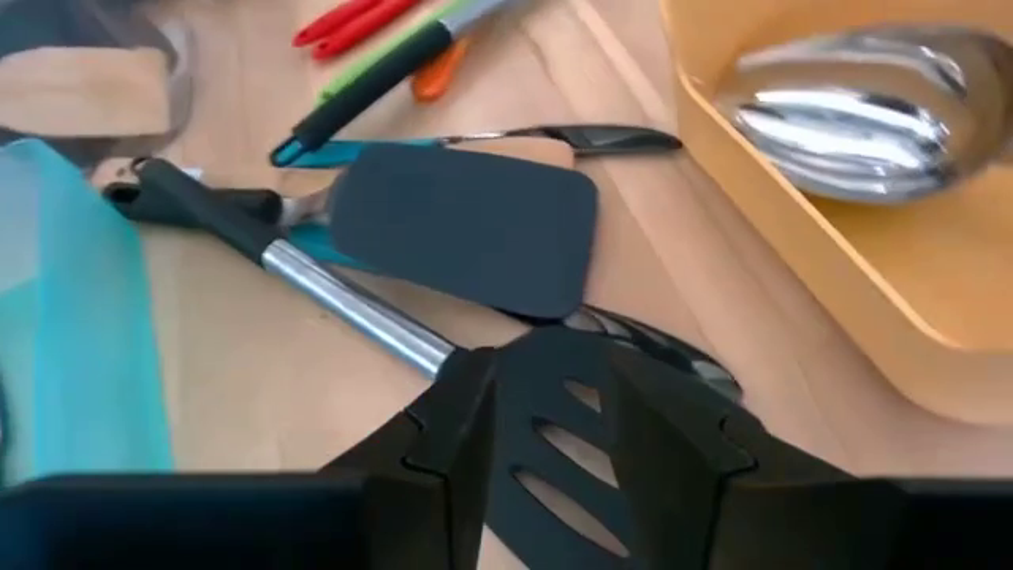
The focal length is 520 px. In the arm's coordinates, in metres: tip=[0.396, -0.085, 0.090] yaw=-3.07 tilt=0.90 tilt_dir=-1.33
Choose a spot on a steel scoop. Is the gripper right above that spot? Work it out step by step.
Steel scoop: at (857, 110)
Going straight down, the gripper lands at: (587, 453)
Offset right in the picture ≈ 0.117 m
Offset up in the picture ≈ 0.120 m
Picture right, in the arm's axes = (cos(yaw), sin(yaw)) = (cos(-3.07), sin(-3.07)) = (-0.997, -0.072)
Picture up, in the arm's axes = (-sin(yaw), cos(yaw)) = (0.072, -0.997)
Move = offset right × picture right + offset up × picture up = 0.117 × (-0.997, -0.072) + 0.120 × (0.072, -0.997) = (-0.108, -0.128) m
New position = tip + move = (0.396, -0.085) + (-0.108, -0.128) = (0.288, -0.213) m
Distance to move = √((-0.108)² + (-0.128)²) = 0.167 m
Lined up (within 0.02 m)? 0.167 ≥ 0.02, so no
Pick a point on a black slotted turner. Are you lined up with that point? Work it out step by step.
Black slotted turner: at (545, 452)
Going straight down, the gripper lands at: (587, 453)
Offset right in the picture ≈ -0.015 m
Offset up in the picture ≈ 0.001 m
Picture right, in the arm's axes = (cos(yaw), sin(yaw)) = (cos(-3.07), sin(-3.07)) = (-0.997, -0.072)
Picture up, in the arm's axes = (-sin(yaw), cos(yaw)) = (0.072, -0.997)
Move = offset right × picture right + offset up × picture up = -0.015 × (-0.997, -0.072) + 0.001 × (0.072, -0.997) = (0.015, 0.000) m
New position = tip + move = (0.396, -0.085) + (0.015, 0.000) = (0.411, -0.085) m
Distance to move = √(0.015² + 0.000²) = 0.015 m
Lined up (within 0.02 m)? 0.015 < 0.02, so yes
